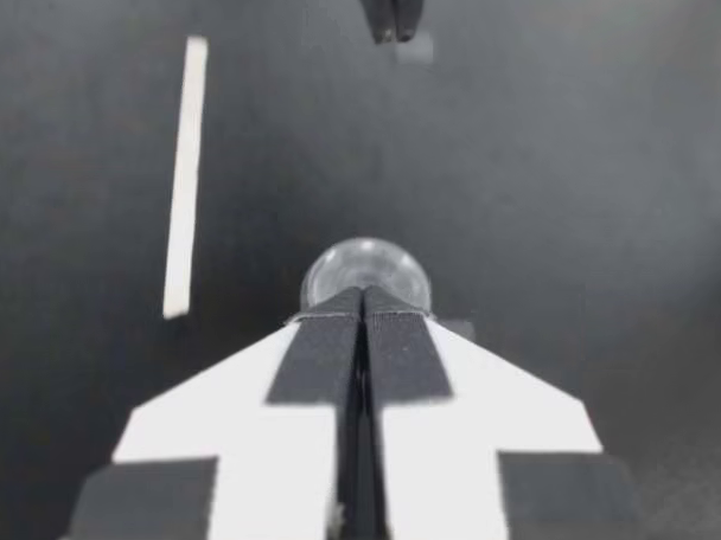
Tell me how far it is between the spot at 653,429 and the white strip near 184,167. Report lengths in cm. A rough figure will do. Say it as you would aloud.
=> Twenty-two centimetres.
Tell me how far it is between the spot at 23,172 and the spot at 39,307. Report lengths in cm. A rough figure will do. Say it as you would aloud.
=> Six centimetres.
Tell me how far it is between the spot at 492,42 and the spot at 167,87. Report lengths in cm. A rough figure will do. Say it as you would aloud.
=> Sixteen centimetres.
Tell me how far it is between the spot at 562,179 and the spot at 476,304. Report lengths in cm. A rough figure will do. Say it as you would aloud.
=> Eight centimetres.
